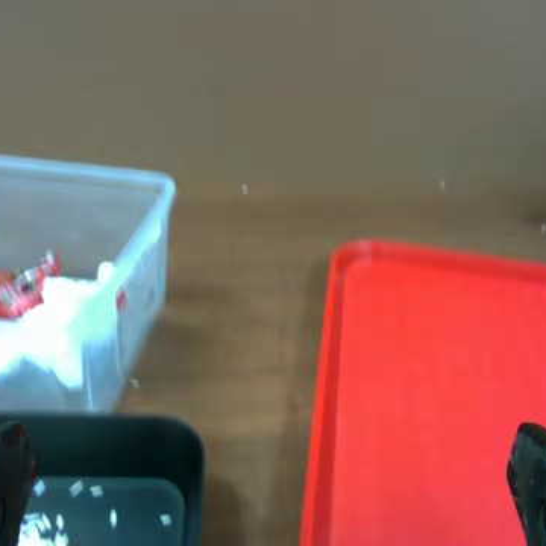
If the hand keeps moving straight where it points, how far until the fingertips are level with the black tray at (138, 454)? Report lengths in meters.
Still 0.110m.
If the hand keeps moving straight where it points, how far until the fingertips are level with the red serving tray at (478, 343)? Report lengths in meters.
Still 0.240m.
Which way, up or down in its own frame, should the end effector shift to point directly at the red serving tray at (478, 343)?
The gripper should go down.
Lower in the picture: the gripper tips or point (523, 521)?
In the picture, point (523, 521) appears lower than the gripper tips.
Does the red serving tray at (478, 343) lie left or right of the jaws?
Right.
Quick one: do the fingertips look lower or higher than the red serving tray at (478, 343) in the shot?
The fingertips are lower in the shot.
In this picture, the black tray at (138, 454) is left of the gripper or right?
Confirmed: left.
